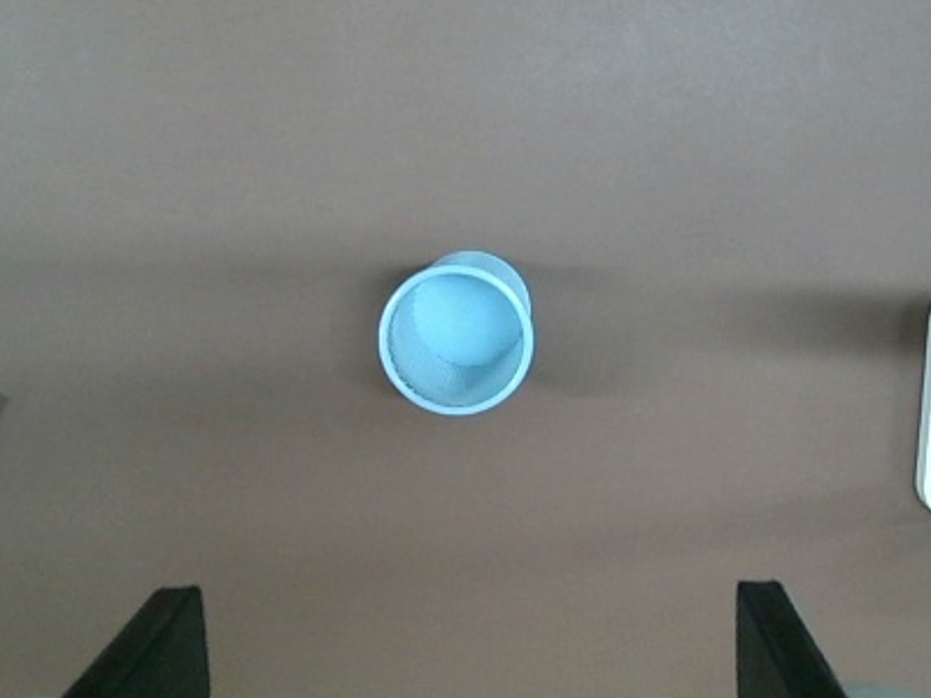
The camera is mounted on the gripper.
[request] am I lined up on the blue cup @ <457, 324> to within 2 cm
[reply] no
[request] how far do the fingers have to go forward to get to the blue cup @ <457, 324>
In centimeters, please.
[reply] 44.3 cm
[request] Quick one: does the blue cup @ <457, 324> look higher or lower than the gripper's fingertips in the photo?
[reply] higher
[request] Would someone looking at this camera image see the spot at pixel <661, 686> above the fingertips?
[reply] no
